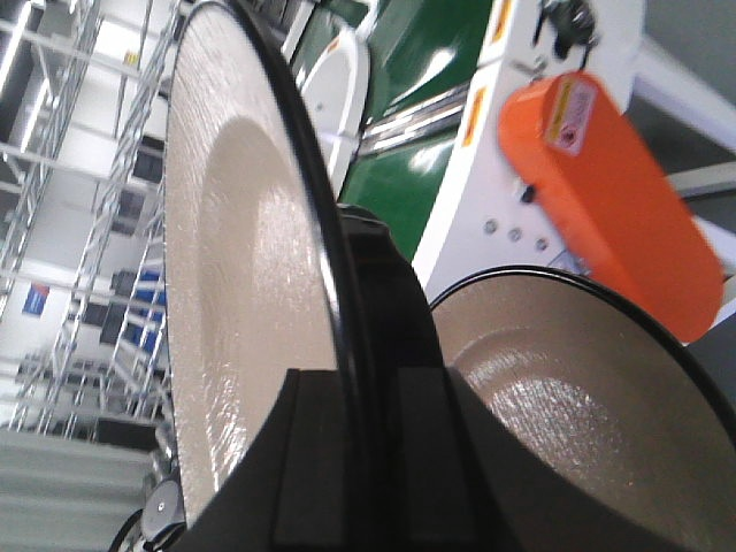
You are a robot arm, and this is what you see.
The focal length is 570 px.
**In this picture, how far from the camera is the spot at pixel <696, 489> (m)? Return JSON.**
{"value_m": 0.234}

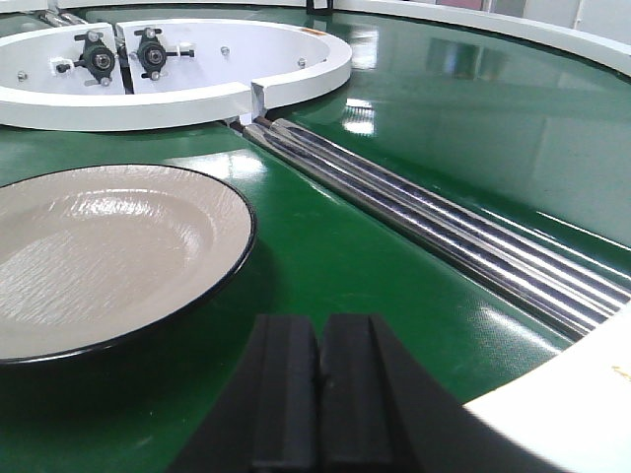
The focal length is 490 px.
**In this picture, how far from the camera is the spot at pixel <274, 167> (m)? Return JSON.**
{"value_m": 0.531}

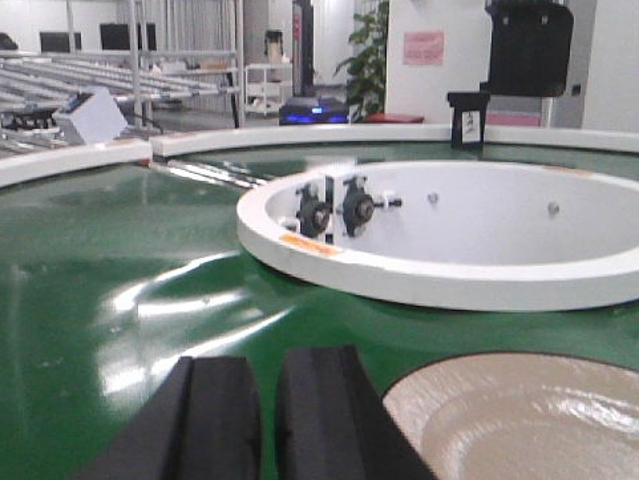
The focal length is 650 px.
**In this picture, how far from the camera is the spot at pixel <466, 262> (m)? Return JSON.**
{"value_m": 1.193}

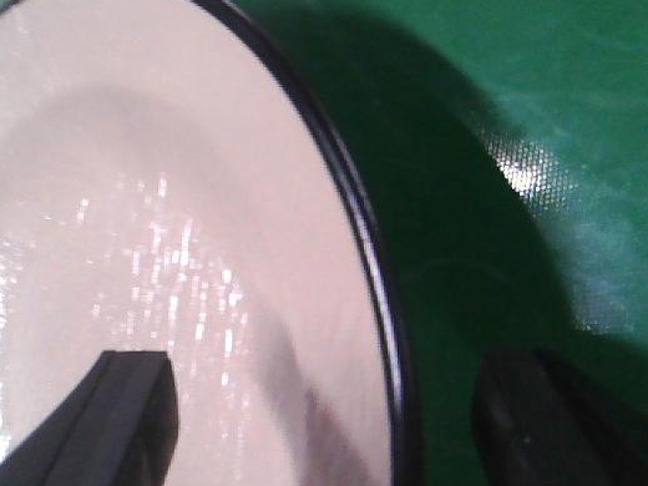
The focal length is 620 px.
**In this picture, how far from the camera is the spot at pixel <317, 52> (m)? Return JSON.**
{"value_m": 0.172}

